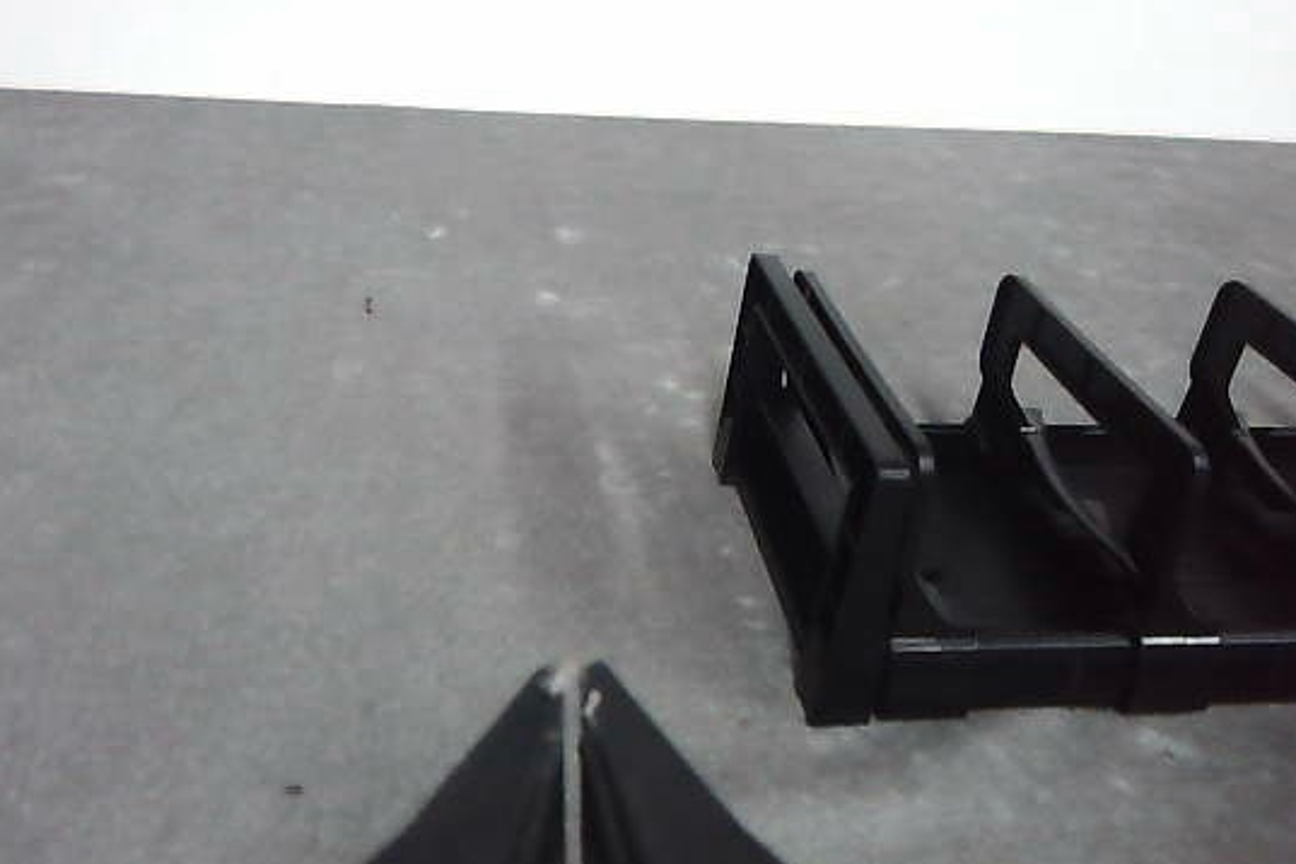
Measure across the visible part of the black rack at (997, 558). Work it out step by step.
Actual size ≈ 12.9 cm
Edge pixels: (1020, 278), (1020, 705)
Apparent size = 705 − 278 = 427 px
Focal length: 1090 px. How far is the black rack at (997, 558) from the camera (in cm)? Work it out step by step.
Distance = focal length × actual size ÷ apparent size = 1090 × 12.9 ÷ 427 = 32.9 cm
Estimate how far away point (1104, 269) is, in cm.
55.6
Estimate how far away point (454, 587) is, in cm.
31.6
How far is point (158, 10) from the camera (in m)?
0.66
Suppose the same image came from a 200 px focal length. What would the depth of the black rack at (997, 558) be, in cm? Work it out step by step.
Distance = focal length × actual size ÷ apparent size = 200 × 12.9 ÷ 427 = 6.0 cm
